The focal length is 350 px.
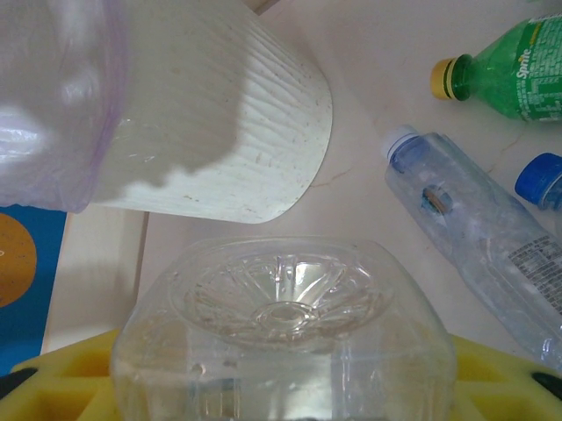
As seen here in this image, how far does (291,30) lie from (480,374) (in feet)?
1.572

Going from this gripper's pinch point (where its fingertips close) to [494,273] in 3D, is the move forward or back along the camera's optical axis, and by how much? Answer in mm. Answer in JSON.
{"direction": "forward", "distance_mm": 98}

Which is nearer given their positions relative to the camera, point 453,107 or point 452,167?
point 452,167

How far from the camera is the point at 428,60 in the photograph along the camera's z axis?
0.304 meters

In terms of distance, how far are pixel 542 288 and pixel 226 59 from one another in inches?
9.94

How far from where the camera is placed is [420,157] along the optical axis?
24.2cm

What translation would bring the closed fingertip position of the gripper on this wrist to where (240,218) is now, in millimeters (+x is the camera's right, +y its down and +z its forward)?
(-46, -24, 297)

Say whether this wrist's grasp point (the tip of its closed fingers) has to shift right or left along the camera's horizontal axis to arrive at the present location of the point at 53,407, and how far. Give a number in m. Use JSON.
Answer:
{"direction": "left", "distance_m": 0.038}

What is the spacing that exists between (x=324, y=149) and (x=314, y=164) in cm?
2.0

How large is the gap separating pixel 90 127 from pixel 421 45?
0.934 ft

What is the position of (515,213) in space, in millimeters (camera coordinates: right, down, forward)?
(141, 2, 204)

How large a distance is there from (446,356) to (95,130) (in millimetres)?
228

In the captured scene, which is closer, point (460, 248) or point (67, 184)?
point (460, 248)

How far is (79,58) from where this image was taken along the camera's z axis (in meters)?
0.194

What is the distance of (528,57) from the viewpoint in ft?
0.640

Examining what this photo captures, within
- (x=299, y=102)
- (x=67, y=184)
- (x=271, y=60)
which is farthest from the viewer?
(x=299, y=102)

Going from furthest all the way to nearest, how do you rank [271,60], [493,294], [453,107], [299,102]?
[299,102], [271,60], [453,107], [493,294]

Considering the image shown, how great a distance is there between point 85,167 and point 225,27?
0.147 metres

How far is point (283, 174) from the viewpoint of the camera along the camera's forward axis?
34.5 cm

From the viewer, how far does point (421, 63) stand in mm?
308

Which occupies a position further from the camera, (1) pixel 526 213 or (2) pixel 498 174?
(2) pixel 498 174

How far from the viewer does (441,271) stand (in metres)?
0.263

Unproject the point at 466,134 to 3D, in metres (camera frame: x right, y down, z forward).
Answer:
(0.147, -0.060, 0.268)

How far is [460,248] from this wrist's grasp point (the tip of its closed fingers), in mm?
158

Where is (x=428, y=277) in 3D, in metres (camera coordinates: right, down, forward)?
(0.117, 0.053, 0.269)

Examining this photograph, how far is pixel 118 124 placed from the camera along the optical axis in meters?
0.225

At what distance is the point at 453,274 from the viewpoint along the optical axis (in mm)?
256
